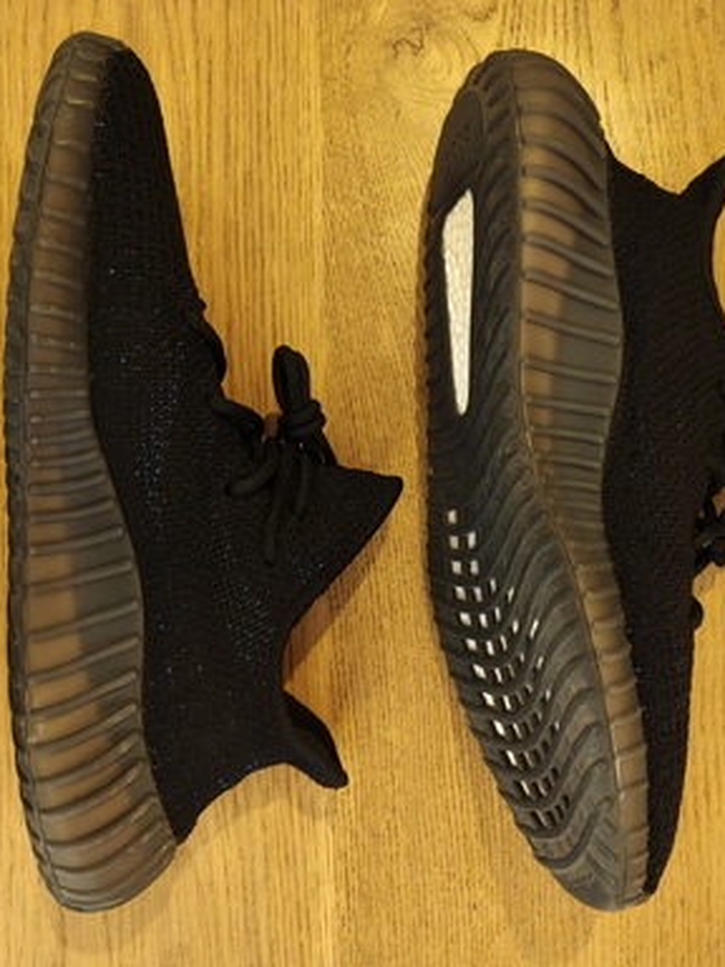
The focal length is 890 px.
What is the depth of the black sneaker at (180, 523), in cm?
31.8
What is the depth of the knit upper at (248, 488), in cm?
32.1
